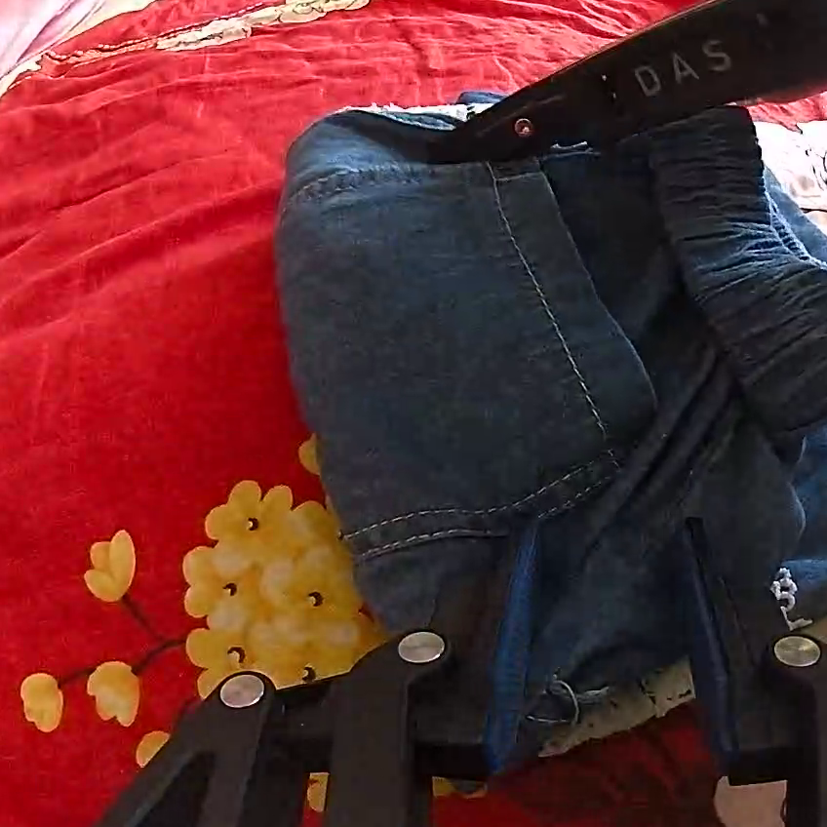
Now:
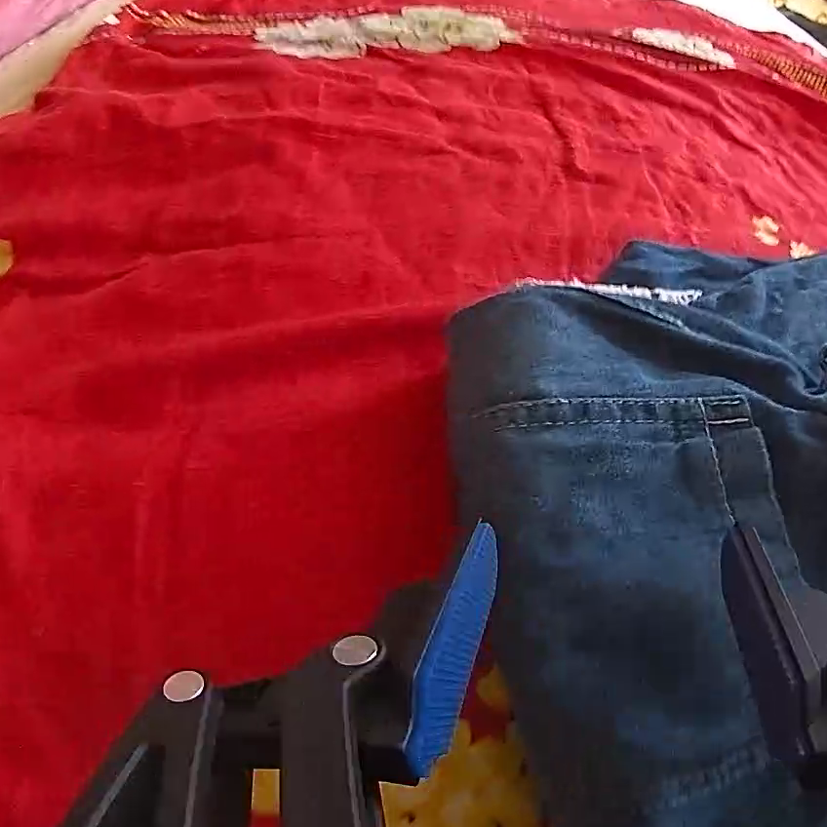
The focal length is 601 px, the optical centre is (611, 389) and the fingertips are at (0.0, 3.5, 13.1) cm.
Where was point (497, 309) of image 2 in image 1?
[310, 136]
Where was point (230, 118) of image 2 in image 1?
[130, 96]
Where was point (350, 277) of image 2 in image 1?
[223, 178]
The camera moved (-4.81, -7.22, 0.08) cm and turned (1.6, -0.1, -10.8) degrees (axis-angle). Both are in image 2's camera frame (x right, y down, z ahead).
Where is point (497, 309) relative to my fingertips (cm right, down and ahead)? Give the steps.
Match in image 1: (310, 136)
Lens distortion: too large to triangulate
Estimated depth ≈ 16.5 cm
Right of the camera = (x − centre x) × depth / focal length = (497 − 611) × 16.5 / 601 = -3.1 cm
Down from the camera = (y − centre y) × depth / focal length = (309 − 389) × 16.5 / 601 = -2.2 cm
Offset = (right, down, depth) − fingertips = (-3.1, -2.2, 16.5) − (0.0, 3.5, 13.1) = (-3.1, -5.7, 3.4) cm
Would the fingertips close on that exact spot? no
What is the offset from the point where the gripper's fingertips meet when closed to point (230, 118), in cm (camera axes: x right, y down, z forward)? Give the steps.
Match in image 1: (130, 96)
Lens distortion: too large to triangulate
Estimated depth ≈ 22.7 cm
Right of the camera ≈ -18.6 cm
Down from the camera ≈ -13.2 cm
Offset = (right, down, depth) − fingertips = (-18.6, -13.2, 22.7) − (0.0, 3.5, 13.1) = (-18.6, -16.7, 9.6) cm
Would the fingertips close on that exact spot? no
